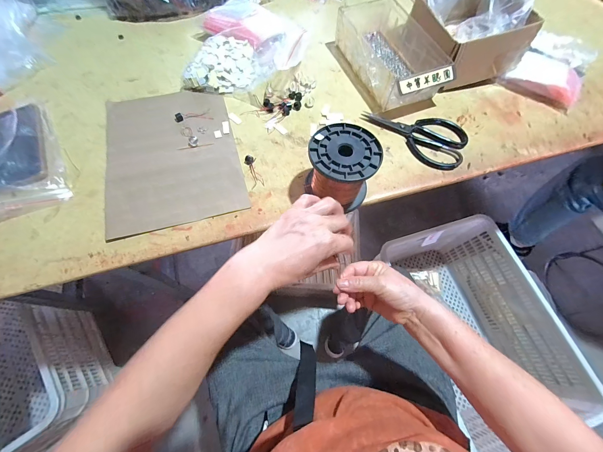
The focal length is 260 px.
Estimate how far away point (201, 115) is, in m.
0.467
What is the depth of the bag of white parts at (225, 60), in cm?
50.6
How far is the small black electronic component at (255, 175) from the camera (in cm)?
42.7
